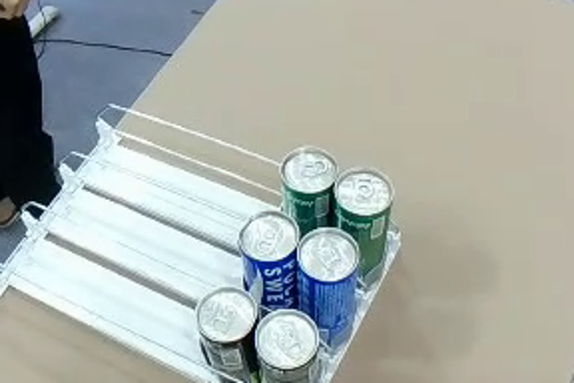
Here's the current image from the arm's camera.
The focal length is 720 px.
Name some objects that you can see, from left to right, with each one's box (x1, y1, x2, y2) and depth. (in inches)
1. blue soda can: [239, 211, 299, 311], 23.5 in
2. green soda can: [281, 146, 339, 235], 24.5 in
3. blue soda can: [299, 227, 361, 349], 22.7 in
4. green soda can: [335, 168, 393, 281], 23.7 in

